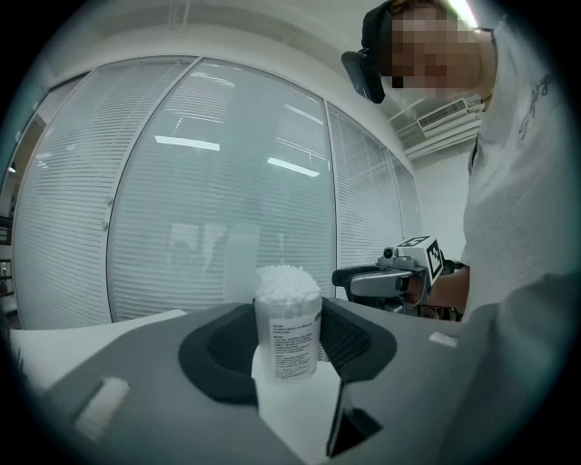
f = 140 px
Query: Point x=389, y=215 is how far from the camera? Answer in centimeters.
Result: 114.7 centimeters
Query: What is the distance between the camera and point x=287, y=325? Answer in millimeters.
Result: 70 millimeters
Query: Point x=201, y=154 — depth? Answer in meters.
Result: 0.486 meters
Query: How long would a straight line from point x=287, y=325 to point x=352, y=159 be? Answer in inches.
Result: 47.2 inches
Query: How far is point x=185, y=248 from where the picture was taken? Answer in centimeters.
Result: 44.0 centimeters
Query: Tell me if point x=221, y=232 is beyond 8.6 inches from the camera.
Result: Yes
